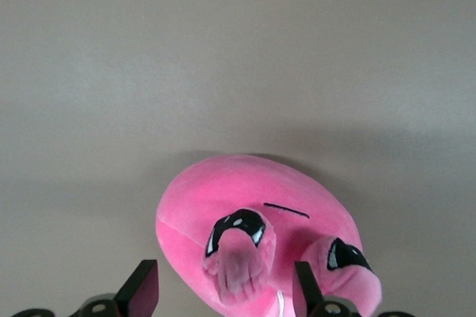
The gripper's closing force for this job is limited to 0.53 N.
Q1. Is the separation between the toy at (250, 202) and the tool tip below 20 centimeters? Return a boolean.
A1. true

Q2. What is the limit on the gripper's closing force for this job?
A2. 0.53 N

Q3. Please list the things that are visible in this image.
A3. A plush item and the dark tips of a gripper are visible against a plain surface.

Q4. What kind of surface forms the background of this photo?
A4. A plain, smooth grey surface

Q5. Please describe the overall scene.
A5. A rounded pink plush toy with black and white eye-like markings lies against a plain grey surface. Two dark gripper fingers reach in from the bottom edge of the photo, in front of or beside the toy. Soft shadows fall on the surface around it.

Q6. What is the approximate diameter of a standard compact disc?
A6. About 12 centimetres

